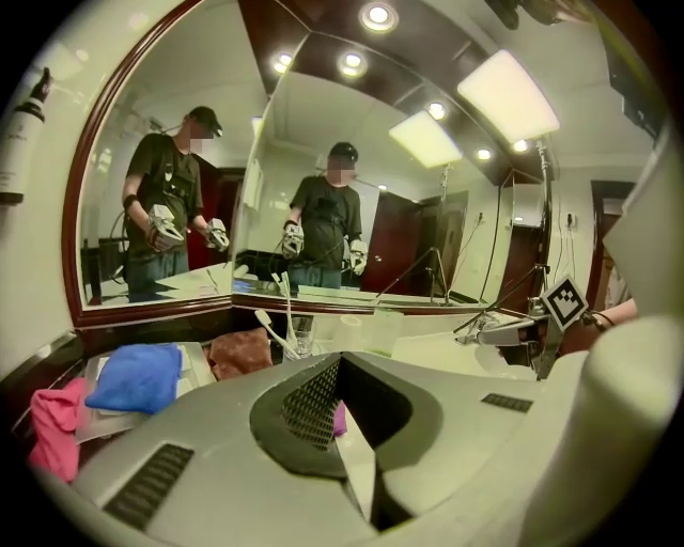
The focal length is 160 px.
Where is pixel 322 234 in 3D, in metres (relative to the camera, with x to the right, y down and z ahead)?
(-0.118, -0.245, 1.058)

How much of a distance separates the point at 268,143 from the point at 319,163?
618mm

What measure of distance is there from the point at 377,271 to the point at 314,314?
173.8 cm

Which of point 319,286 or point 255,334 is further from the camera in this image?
point 319,286

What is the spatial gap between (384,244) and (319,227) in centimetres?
124.8

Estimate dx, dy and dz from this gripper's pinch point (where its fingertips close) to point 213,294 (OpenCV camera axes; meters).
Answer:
(-0.323, 0.005, 0.230)

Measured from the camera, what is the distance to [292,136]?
1.407 m

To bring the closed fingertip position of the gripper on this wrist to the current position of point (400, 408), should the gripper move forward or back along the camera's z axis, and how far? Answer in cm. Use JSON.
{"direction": "back", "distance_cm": 5.7}

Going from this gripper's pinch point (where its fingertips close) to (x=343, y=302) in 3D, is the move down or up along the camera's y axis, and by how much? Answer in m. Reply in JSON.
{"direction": "down", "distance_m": 0.046}

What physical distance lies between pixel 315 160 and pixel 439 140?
4.651 ft

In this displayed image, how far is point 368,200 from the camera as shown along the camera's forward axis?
1970 mm

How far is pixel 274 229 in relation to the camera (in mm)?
1697

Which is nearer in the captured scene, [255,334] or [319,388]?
[319,388]

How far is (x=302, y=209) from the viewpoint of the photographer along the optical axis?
1045mm

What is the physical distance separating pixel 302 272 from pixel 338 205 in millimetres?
522

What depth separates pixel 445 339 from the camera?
0.627 m

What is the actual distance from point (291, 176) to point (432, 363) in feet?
6.588

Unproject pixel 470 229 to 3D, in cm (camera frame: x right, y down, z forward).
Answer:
(132.7, -42.6, 134.8)

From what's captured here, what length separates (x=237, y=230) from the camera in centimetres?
36.6

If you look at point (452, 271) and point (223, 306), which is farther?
point (452, 271)

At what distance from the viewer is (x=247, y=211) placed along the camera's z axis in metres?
1.284

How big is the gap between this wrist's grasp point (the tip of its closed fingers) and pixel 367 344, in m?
0.419

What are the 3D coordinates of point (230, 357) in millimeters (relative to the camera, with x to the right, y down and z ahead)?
(-244, 193, 294)

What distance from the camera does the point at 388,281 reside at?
7.051 ft

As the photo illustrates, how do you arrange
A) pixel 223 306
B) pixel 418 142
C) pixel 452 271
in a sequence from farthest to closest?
pixel 452 271 → pixel 418 142 → pixel 223 306

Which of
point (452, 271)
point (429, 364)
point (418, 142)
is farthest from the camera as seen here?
point (452, 271)

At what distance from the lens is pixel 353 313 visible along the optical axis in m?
0.496
